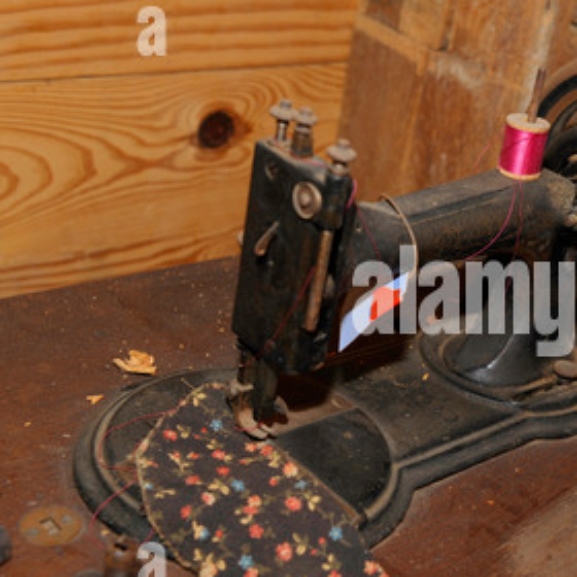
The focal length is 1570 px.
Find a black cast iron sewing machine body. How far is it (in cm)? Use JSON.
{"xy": [456, 223], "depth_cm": 77.2}
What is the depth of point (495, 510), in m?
0.796
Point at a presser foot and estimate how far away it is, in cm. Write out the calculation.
Location: (248, 413)
Edges: (229, 390), (279, 433)
Size in pixels = √((279 - 229)² + (433 - 390)²) = 66 px
Actual size ≈ 3.2 cm
Distance from the camera = focal length · actual size / size in pixels = 1570 · 3.2 / 66 = 76.1 cm
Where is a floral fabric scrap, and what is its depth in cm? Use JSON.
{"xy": [250, 514], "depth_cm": 72.8}
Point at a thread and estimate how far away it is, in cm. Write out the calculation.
Location: (524, 147)
Edges: (518, 180), (528, 116)
Size in pixels = √((528 - 518)² + (180 - 116)²) = 65 px
Actual size ≈ 3.3 cm
Distance from the camera = focal length · actual size / size in pixels = 1570 · 3.3 / 65 = 79.7 cm
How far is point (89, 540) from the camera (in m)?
0.719
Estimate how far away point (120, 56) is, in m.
0.955
